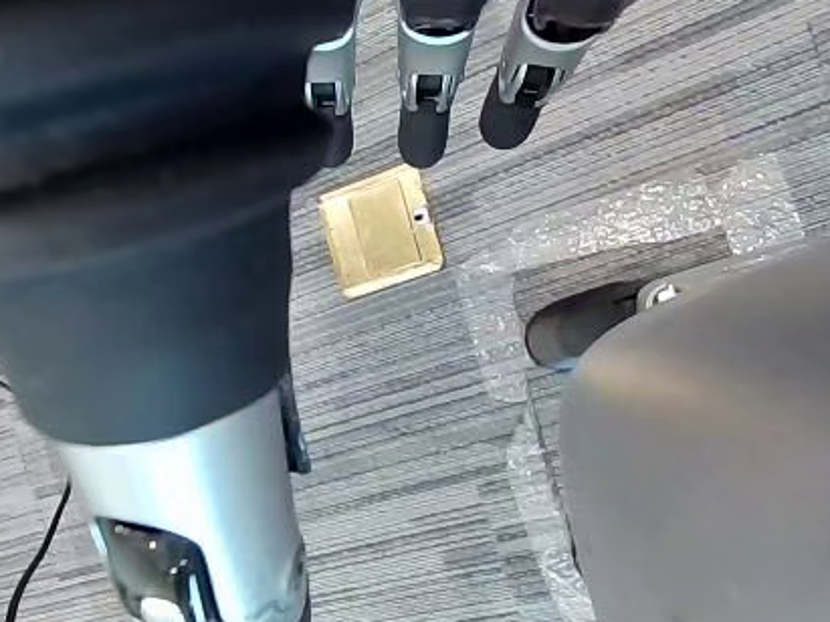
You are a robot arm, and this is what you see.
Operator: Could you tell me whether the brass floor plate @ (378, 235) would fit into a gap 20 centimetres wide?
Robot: Yes.
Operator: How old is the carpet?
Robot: Can't tell from the photo.
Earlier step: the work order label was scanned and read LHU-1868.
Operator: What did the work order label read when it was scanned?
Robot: The work order label read LHU-1868.
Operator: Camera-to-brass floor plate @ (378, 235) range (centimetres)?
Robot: 61.2 centimetres.
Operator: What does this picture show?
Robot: It shows parts of a robot, including dark-tipped fingers, above a grey striped carpet with a square brass-coloured plate and strips of shiny clear tape on it.
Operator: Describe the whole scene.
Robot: The camera looks down at a grey striped carpet, with black and silver robot parts filling much of the left side and several fingers reaching in at the top. A square gold-coloured plate is set in the floor near the middle. On the right, strips of shiny clear tape lie on the carpet, partly hidden by a large smooth grey shape, and a thin black cable runs along the lower left.
